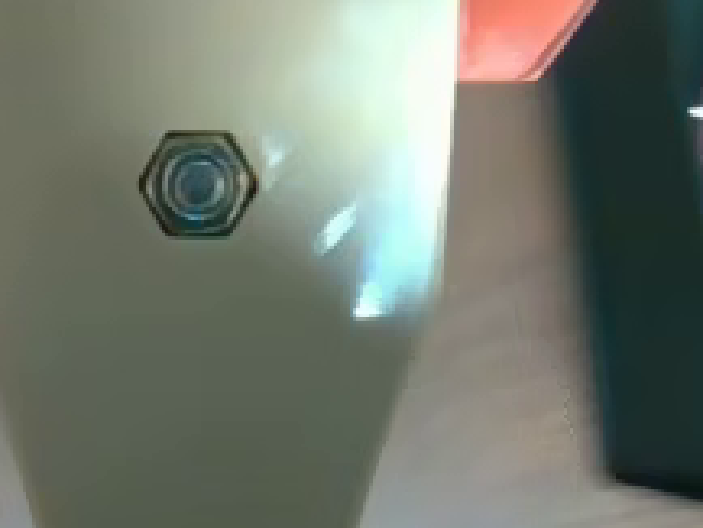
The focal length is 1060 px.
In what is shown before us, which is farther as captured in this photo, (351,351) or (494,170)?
(494,170)

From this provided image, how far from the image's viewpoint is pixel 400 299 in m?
0.071

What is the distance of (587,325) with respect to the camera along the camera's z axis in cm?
29.0

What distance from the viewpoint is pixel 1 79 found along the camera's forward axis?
63 mm

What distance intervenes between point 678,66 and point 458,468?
0.114m

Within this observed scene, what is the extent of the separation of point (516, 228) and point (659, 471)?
0.073 m

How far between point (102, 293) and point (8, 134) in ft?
0.039

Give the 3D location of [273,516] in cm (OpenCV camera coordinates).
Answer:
(-0.6, 1.8, 7.4)

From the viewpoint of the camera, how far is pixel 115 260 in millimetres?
67

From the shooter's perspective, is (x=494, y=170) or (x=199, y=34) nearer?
(x=199, y=34)

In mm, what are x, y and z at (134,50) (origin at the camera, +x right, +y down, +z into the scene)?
(-13, -13, 63)

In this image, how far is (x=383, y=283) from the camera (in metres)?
0.070

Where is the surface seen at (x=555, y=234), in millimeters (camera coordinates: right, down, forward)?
(53, -8, 292)

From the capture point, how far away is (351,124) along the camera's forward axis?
67mm

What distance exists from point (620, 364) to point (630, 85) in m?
0.069

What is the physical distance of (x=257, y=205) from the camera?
67 millimetres

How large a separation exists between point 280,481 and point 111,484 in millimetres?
12

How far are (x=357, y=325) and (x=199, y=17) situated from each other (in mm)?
22

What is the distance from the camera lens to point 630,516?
28.6 cm

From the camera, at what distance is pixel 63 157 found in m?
0.065
